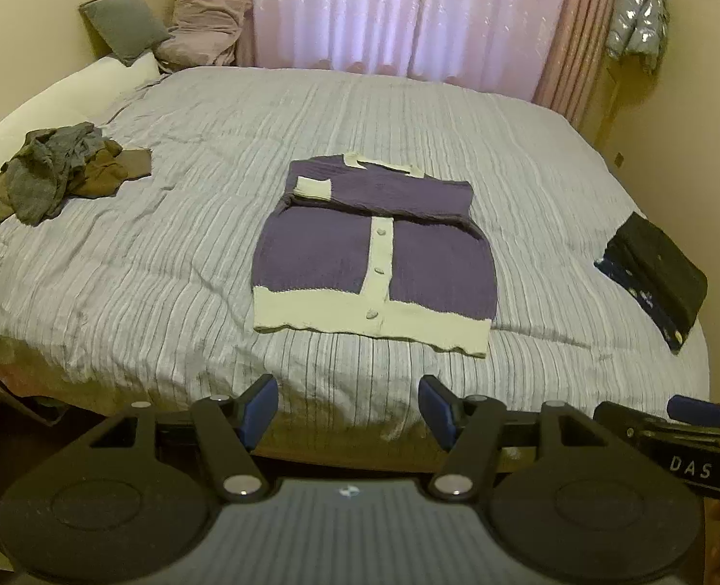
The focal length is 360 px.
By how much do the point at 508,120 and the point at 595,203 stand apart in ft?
1.740

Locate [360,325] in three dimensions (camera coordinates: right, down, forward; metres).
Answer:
(0.001, 0.049, 0.535)

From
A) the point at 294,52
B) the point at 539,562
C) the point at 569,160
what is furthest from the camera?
the point at 294,52

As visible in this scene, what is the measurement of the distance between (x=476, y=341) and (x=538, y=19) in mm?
1936

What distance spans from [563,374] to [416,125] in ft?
2.899

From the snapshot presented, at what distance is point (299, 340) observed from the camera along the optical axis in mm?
505

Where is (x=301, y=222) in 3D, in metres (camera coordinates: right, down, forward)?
(-0.113, -0.136, 0.690)

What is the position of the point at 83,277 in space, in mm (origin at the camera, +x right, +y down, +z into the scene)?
(-513, -31, 532)

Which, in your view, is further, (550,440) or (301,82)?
(301,82)

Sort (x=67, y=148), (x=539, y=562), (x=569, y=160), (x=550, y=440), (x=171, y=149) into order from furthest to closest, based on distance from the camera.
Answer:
1. (x=569, y=160)
2. (x=171, y=149)
3. (x=67, y=148)
4. (x=550, y=440)
5. (x=539, y=562)

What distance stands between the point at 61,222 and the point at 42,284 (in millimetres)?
154

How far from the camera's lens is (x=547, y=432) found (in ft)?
0.249

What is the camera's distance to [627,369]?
21.32 inches

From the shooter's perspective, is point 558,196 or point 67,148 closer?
point 67,148

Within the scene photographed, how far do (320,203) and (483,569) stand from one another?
75.0 cm

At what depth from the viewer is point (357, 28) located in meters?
1.557

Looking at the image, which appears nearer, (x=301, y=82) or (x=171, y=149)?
(x=171, y=149)

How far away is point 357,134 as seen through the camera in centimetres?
98.3

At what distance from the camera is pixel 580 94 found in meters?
1.674

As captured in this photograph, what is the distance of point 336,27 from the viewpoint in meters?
1.556

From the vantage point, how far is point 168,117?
3.202 feet

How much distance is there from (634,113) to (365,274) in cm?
223.1

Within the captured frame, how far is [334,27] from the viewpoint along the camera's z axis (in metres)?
1.553
